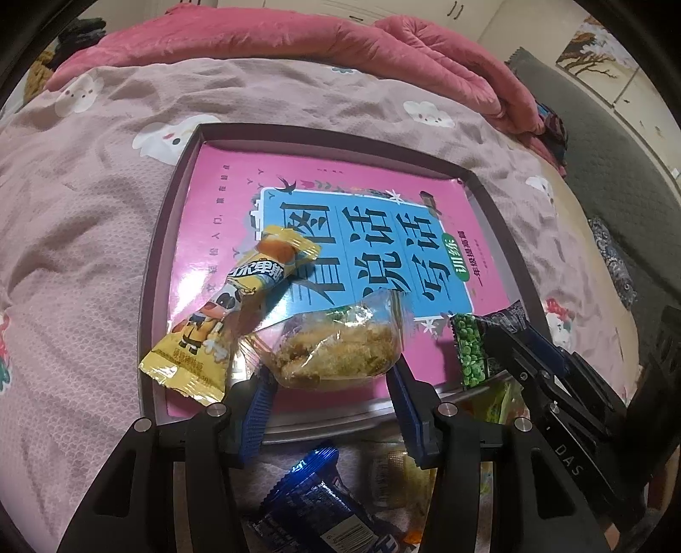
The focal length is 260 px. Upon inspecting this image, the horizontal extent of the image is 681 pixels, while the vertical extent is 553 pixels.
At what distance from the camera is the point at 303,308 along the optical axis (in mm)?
156

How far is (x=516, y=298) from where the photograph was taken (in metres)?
0.218

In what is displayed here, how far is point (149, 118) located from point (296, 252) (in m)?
0.230

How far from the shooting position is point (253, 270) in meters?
0.125

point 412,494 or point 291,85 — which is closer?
point 412,494

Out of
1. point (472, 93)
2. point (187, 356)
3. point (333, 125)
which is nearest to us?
point (187, 356)

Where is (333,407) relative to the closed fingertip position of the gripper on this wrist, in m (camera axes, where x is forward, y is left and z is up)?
(0.003, 0.000, -0.029)

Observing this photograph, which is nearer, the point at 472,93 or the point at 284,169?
the point at 284,169

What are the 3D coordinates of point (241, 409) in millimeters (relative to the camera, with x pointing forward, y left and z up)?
(77, 31, -39)

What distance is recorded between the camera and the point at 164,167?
0.509 ft

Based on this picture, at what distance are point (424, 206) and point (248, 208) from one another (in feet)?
0.546

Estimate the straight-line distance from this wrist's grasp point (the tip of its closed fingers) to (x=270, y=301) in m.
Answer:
0.052

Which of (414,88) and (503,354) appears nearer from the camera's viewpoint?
(503,354)

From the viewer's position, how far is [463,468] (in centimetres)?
4.9

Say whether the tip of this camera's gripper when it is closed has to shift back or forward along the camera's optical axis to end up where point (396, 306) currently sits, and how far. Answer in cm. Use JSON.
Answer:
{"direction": "back", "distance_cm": 2.6}

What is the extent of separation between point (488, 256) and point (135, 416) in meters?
0.314

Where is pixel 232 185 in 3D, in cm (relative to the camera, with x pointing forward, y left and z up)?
(18.0, 7.9, 8.1)

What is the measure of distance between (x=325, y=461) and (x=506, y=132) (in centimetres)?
117.3

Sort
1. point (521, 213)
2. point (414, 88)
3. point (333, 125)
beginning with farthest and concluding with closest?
point (414, 88) → point (521, 213) → point (333, 125)

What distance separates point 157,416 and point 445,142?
1.303ft

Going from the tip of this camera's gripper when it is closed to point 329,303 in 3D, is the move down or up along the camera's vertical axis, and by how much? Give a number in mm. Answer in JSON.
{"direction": "up", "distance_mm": 27}

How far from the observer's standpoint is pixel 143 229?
139 millimetres

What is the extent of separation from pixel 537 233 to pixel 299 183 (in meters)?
0.328

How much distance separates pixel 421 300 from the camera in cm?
18.5

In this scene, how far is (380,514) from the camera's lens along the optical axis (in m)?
0.104

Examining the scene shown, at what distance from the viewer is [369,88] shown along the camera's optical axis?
0.318 meters

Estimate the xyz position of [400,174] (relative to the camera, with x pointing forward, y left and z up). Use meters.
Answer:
(0.252, -0.069, 0.123)
